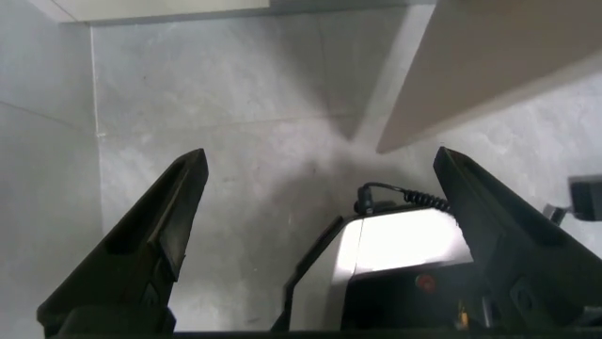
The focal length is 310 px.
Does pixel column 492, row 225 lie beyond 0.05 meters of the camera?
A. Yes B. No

A

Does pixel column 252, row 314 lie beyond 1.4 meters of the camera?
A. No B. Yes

A

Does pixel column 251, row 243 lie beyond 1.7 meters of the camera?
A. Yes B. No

B

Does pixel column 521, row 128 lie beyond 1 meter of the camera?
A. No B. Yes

A

